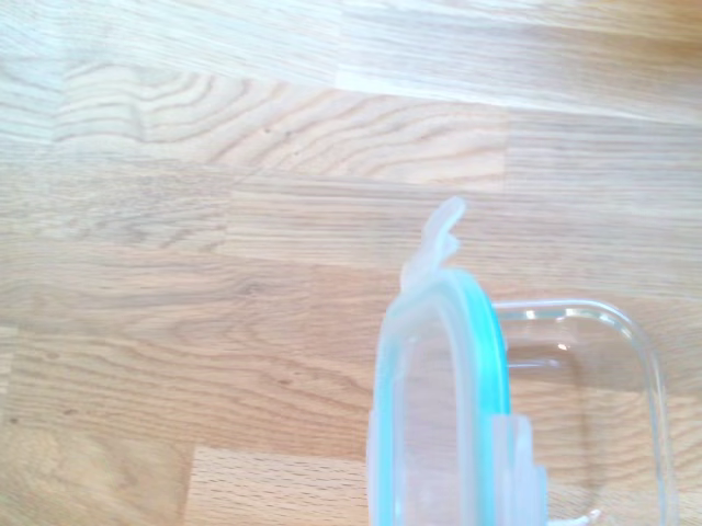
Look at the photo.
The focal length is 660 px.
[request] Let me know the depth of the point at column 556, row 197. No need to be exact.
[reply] About 37 centimetres.
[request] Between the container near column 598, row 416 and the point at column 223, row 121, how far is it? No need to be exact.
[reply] It's about 26 centimetres.
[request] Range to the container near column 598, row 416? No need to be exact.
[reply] Approximately 35 centimetres.
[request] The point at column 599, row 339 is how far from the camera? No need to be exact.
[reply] Approximately 36 centimetres.
